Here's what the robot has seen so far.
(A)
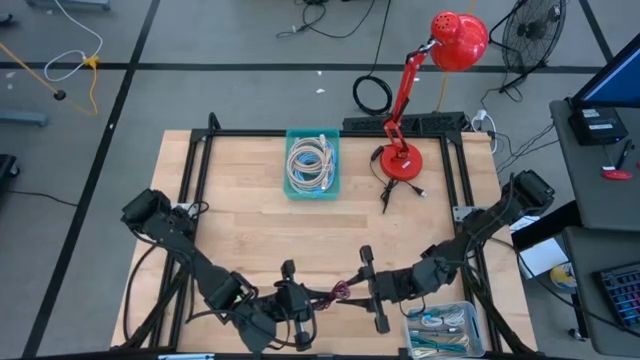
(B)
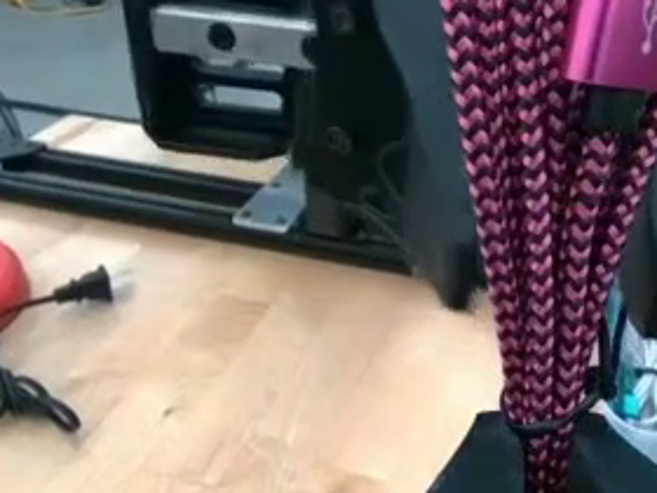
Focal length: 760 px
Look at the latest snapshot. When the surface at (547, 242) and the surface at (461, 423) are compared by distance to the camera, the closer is the surface at (547, 242).
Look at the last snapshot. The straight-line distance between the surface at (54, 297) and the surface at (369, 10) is fifty-one centimetres.
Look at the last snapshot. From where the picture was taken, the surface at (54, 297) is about sixty centimetres away.
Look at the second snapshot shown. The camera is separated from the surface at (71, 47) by three hundred eighty-four centimetres.
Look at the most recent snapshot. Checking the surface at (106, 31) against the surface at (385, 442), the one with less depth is the surface at (385, 442).
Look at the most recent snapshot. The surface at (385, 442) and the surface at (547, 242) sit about forty centimetres from each other.
